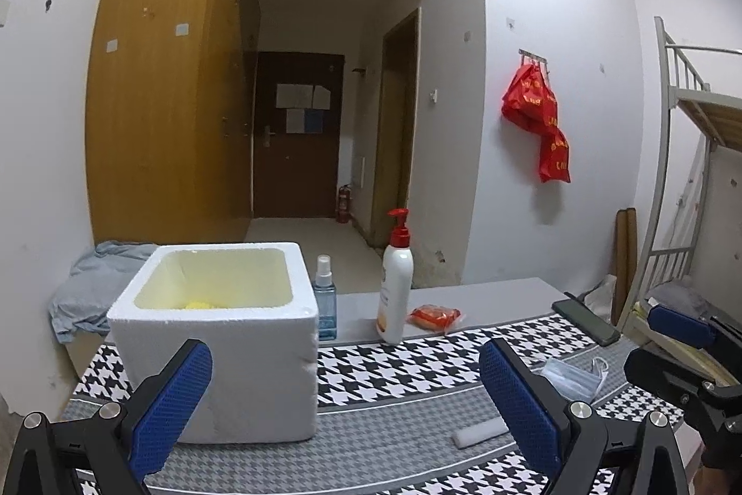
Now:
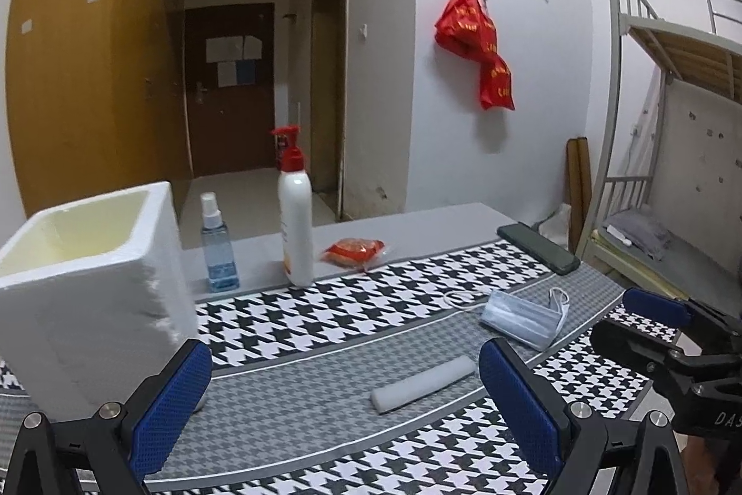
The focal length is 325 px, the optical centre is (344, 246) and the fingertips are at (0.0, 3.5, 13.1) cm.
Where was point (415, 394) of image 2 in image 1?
[486, 435]
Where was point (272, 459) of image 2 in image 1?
[375, 480]
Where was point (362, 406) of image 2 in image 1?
[446, 442]
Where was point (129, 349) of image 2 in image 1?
[286, 387]
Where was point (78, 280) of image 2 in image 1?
[254, 328]
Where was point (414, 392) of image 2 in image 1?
[484, 434]
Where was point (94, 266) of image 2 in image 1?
[270, 317]
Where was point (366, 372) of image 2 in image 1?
[448, 417]
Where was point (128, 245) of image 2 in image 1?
[295, 303]
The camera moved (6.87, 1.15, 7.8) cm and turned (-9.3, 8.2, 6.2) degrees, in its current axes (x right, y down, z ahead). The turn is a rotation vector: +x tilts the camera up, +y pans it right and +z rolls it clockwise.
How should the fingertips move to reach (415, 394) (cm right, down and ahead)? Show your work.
Match in image 1: (486, 435)
Lens distortion: too large to triangulate
Depth ≈ 26.3 cm
Right of the camera ≈ 6.4 cm
Down from the camera ≈ 13.1 cm
From the fingertips = (right, down, depth) - fingertips = (6.4, 13.1, 26.3) - (0.0, 3.5, 13.1) = (6.4, 9.6, 13.2) cm
Is that point where the fingertips would close? no
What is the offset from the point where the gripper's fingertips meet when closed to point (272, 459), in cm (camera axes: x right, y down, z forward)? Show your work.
Match in image 1: (375, 480)
Lens distortion: too large to triangulate
Depth ≈ 21.0 cm
Right of the camera ≈ -5.6 cm
Down from the camera ≈ 16.7 cm
From the fingertips = (right, down, depth) - fingertips = (-5.6, 16.7, 21.0) - (0.0, 3.5, 13.1) = (-5.6, 13.2, 7.9) cm
Is that point where the fingertips would close? no
